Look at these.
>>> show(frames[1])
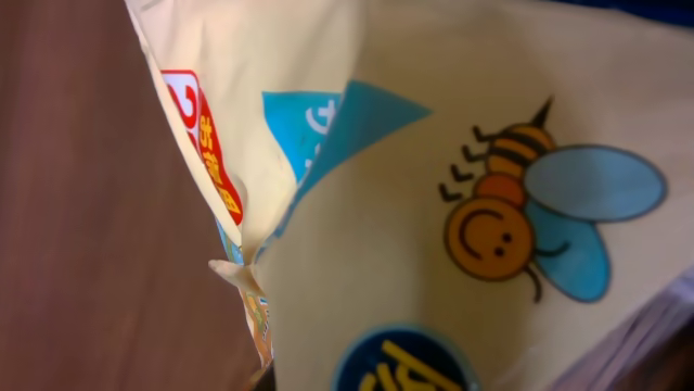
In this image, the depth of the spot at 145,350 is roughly 0.266 metres.
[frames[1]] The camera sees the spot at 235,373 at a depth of 0.237 metres.
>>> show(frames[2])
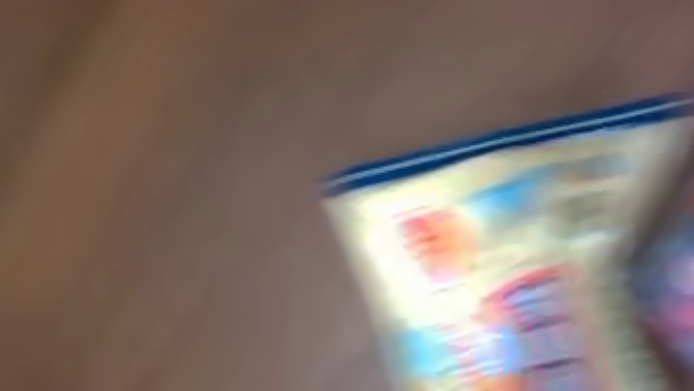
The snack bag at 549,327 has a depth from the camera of 0.283 metres.
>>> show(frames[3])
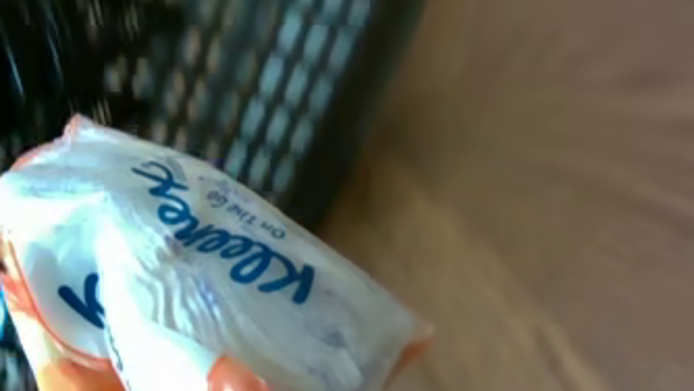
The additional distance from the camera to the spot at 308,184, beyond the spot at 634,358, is 0.280 metres.
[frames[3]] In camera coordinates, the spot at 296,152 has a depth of 0.564 metres.
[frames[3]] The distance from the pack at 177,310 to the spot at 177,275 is 0.006 metres.
